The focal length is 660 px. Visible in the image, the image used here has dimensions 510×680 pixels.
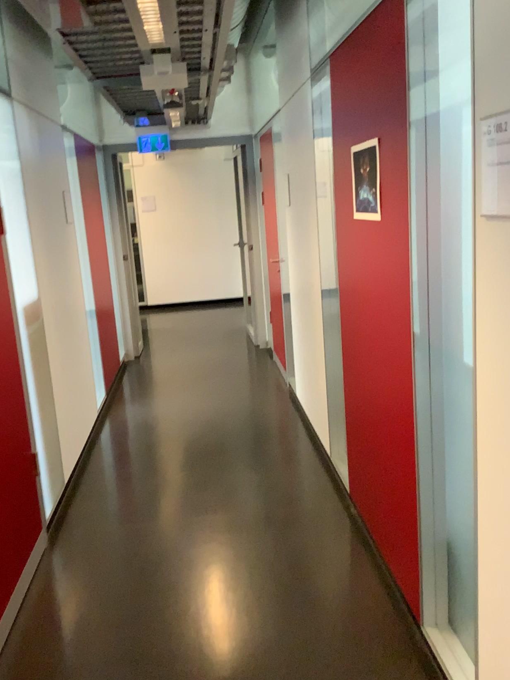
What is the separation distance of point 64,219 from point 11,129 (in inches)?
39.3

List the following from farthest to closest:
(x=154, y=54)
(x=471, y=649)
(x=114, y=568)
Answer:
(x=154, y=54) > (x=114, y=568) > (x=471, y=649)

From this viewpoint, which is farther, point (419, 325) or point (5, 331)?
point (5, 331)

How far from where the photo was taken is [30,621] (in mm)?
2608

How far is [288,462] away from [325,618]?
1506 mm

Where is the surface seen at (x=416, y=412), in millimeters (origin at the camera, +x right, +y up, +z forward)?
(522, -236, 2168)

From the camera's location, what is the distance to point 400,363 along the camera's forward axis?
225 centimetres

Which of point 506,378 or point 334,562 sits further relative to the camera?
point 334,562

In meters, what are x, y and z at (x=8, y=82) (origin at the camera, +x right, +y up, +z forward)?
(-1.25, 1.31, 3.30)

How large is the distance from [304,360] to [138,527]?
5.40 ft

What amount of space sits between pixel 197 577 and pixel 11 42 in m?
2.85

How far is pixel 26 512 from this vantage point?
9.60 feet

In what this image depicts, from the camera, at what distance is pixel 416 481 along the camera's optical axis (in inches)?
88.2

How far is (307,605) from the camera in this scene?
260cm

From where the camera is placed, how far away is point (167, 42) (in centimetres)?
278

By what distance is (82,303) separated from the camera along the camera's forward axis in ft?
14.6

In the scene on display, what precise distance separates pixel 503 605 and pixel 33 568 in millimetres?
2113

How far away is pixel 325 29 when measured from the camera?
3499mm

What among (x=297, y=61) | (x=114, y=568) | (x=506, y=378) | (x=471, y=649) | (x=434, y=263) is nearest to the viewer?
(x=506, y=378)

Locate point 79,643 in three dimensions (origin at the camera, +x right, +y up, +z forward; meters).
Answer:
(-0.64, -1.11, 2.43)

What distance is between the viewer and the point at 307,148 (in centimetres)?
400

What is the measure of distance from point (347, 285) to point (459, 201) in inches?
40.5

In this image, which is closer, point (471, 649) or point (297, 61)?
point (471, 649)
